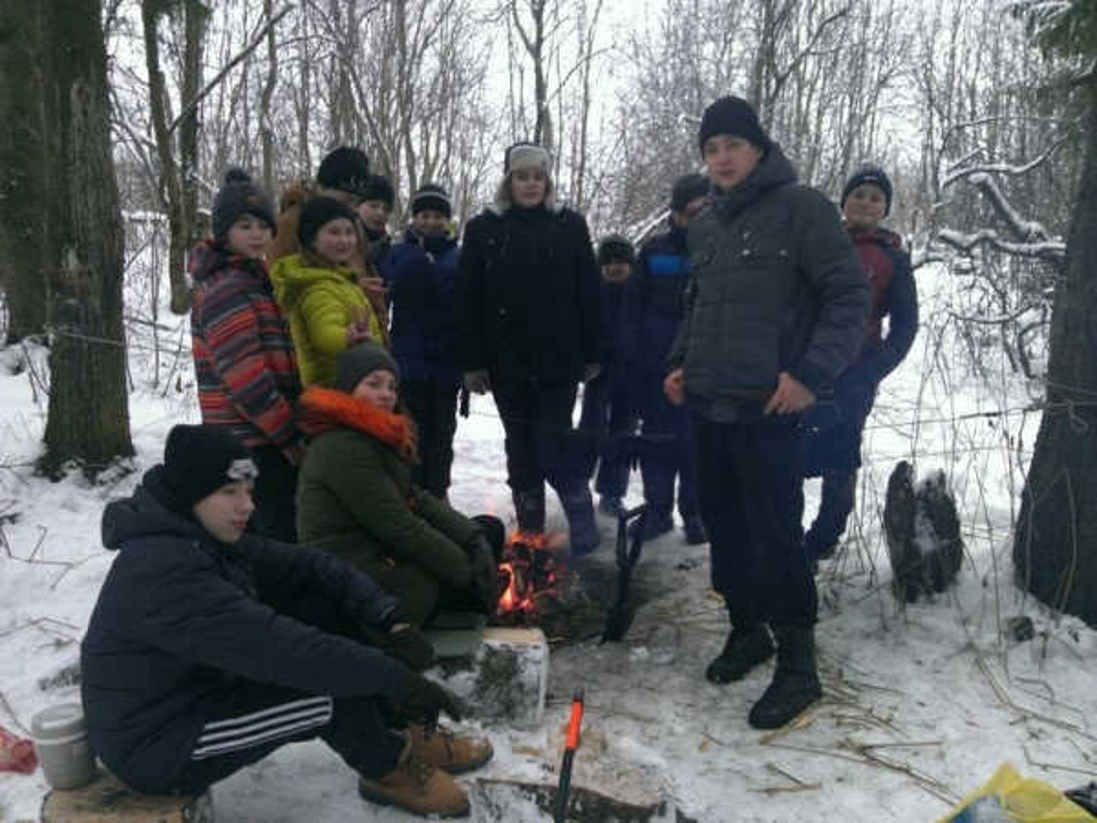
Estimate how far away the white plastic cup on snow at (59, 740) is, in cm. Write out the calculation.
Opposite edges: (52, 705), (72, 789)
True size ≈ 24.4 cm
Apparent size = √((72 − 52)² + (789 − 705)²) = 86 px
Focal length ≈ 780 px
Depth = focal length × true size / apparent size = 780 × 24.4 / 86 = 221.3 cm
